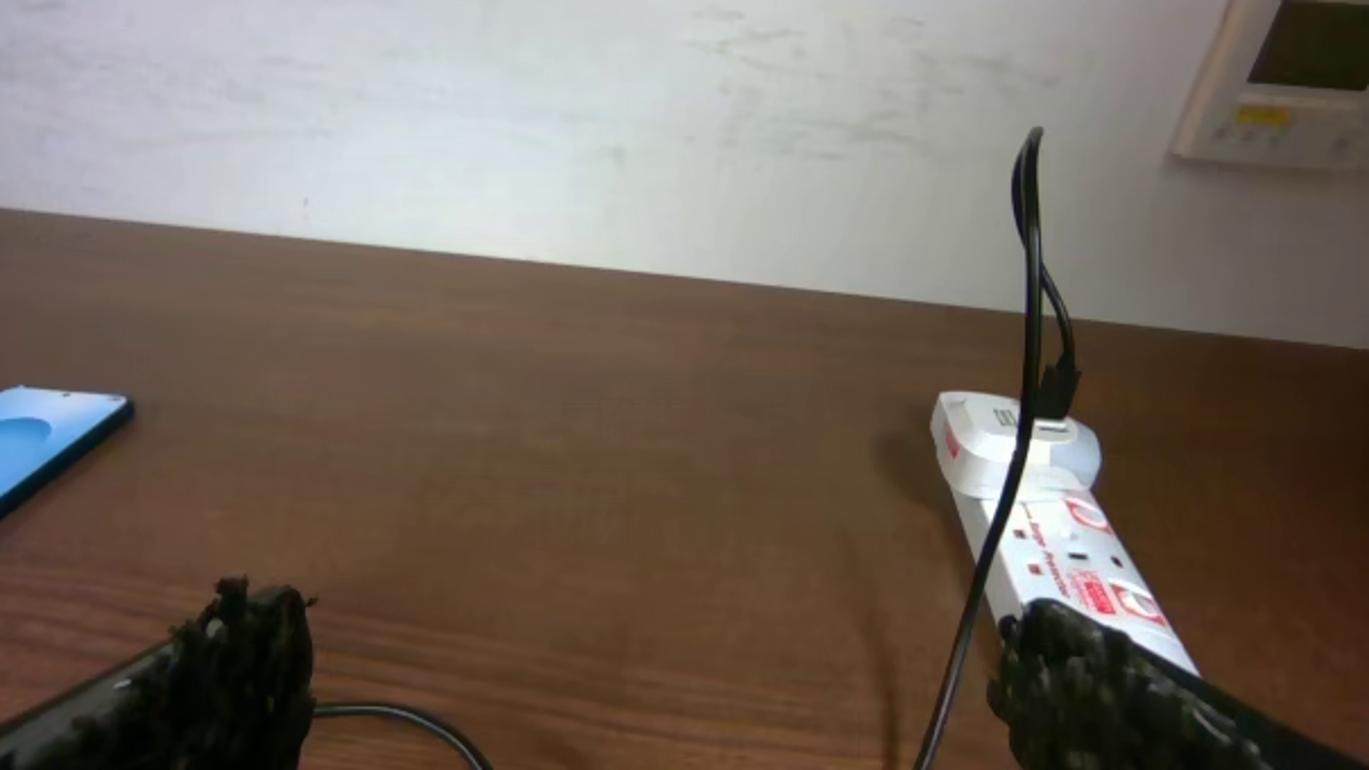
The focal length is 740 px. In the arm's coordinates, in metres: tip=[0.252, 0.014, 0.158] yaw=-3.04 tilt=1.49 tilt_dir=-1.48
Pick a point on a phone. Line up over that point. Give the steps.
Phone: at (32, 429)
Where the gripper would land: below the image
Error right in the image ≈ -0.318 m
Error up in the image ≈ 0.242 m
Image right, in the arm's axes = (cos(yaw), sin(yaw)) = (cos(-3.04), sin(-3.04)) = (-0.995, -0.101)
Image up, in the arm's axes = (-sin(yaw), cos(yaw)) = (0.101, -0.995)
Move = error right × image right + error up × image up = -0.318 × (-0.995, -0.101) + 0.242 × (0.101, -0.995) = (0.341, -0.209) m
Goal = tip + move = (0.252, 0.014) + (0.341, -0.209) = (0.593, -0.195) m
Length of the move = √(0.341² + (-0.209)²) = 0.400 m
Lined up before moving (within 0.02 m)? 0.400 ≥ 0.02, so no
